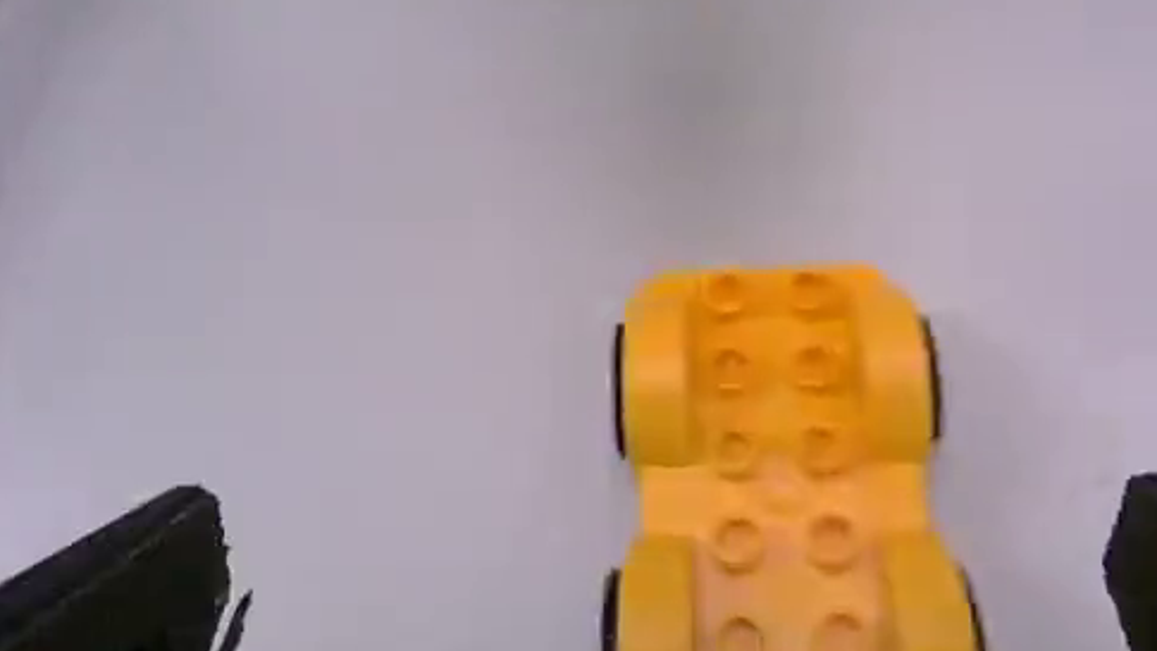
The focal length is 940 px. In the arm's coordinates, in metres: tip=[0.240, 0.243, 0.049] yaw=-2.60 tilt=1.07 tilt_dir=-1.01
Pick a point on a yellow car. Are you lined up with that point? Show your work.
Yellow car: pixel (788, 614)
Where the gripper would land if it went straight down: (687, 638)
Offset right in the picture ≈ 0.016 m
Offset up in the picture ≈ 0.005 m
Picture right, in the arm's axes = (cos(yaw), sin(yaw)) = (cos(-2.60), sin(-2.60)) = (-0.857, -0.516)
Picture up, in the arm's axes = (-sin(yaw), cos(yaw)) = (0.516, -0.857)
Move = offset right × picture right + offset up × picture up = 0.016 × (-0.857, -0.516) + 0.005 × (0.516, -0.857) = (-0.011, -0.013) m
Target = tip + move = (0.240, 0.243) + (-0.011, -0.013) = (0.229, 0.230) m
Distance to move = √((-0.011)² + (-0.013)²) = 0.017 m
Lined up (within 0.02 m)? 0.017 < 0.02, so yes
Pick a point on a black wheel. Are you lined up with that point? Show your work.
Black wheel: pixel (619, 349)
Where the gripper would land if it went straight down: (687, 638)
Offset right in the picture ≈ -0.013 m
Offset up in the picture ≈ 0.052 m
Picture right, in the arm's axes = (cos(yaw), sin(yaw)) = (cos(-2.60), sin(-2.60)) = (-0.857, -0.516)
Picture up, in the arm's axes = (-sin(yaw), cos(yaw)) = (0.516, -0.857)
Move = offset right × picture right + offset up × picture up = -0.013 × (-0.857, -0.516) + 0.052 × (0.516, -0.857) = (0.038, -0.038) m
Target = tip + move = (0.240, 0.243) + (0.038, -0.038) = (0.278, 0.205) m
Distance to move = √(0.038² + (-0.038)²) = 0.054 m
Lined up (within 0.02 m)? 0.054 ≥ 0.02, so no
